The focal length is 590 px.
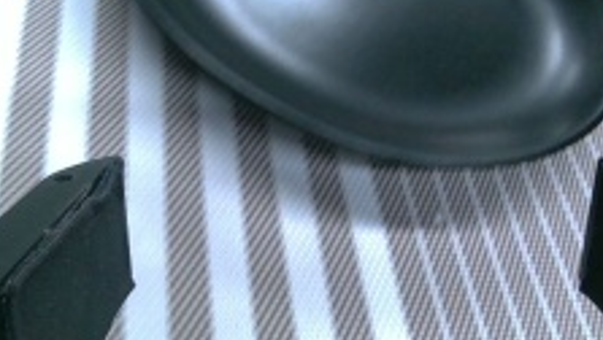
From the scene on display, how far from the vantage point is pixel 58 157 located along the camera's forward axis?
172 mm

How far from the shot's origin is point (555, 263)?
0.200 meters

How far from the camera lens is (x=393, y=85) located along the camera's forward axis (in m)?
0.218

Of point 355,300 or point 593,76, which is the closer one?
point 355,300

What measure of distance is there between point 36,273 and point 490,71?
202mm

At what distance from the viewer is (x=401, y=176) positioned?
202 millimetres

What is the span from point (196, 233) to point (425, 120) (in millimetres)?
91

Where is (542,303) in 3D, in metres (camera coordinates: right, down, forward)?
(0.078, 0.043, 0.190)

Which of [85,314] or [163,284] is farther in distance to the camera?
[163,284]

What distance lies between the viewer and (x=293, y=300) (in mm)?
168

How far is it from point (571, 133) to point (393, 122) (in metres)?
0.060

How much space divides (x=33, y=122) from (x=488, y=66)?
0.168 metres

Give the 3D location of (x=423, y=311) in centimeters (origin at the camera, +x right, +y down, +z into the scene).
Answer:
(3.7, 4.3, 17.7)

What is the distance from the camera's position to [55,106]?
18.0 centimetres

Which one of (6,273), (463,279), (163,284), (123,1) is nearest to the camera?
(6,273)

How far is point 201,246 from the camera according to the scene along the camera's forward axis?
0.169m

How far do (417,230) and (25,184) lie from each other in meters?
0.120

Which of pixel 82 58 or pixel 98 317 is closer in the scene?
pixel 98 317

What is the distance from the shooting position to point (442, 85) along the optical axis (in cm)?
22.4

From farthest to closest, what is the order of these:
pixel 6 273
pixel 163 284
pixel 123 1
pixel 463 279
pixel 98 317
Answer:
1. pixel 123 1
2. pixel 463 279
3. pixel 163 284
4. pixel 98 317
5. pixel 6 273

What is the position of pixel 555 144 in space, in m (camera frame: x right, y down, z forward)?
(0.083, -0.008, 0.191)

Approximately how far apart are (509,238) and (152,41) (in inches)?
5.54

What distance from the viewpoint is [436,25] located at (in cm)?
24.4
